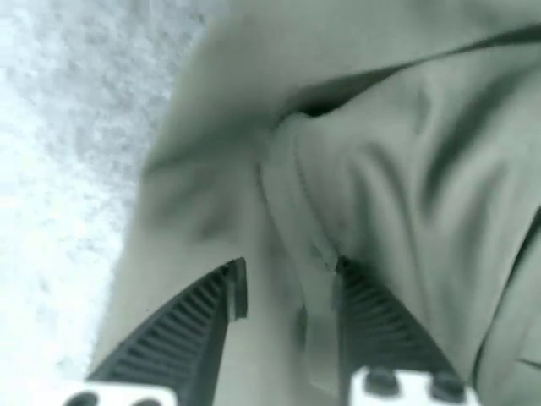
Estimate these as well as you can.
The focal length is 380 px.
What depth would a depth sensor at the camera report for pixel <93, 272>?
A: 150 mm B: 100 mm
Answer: A
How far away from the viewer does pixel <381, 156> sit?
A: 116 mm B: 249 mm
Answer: A
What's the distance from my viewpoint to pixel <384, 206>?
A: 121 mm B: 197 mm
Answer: A
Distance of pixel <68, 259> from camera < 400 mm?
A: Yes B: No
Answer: A
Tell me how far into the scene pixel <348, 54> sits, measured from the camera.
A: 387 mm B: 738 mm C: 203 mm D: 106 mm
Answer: D
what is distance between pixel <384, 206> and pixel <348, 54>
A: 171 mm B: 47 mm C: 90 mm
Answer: B
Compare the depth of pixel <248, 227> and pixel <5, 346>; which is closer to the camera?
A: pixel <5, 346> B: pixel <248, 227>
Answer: B
